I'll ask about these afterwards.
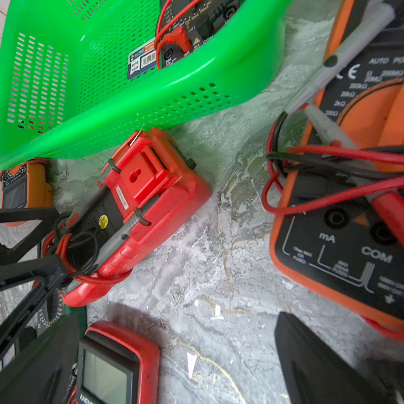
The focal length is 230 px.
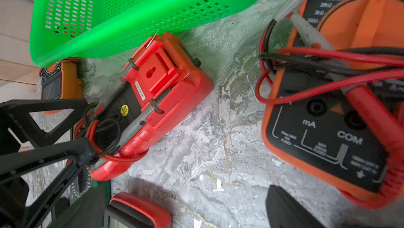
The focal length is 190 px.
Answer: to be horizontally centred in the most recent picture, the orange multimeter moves right.
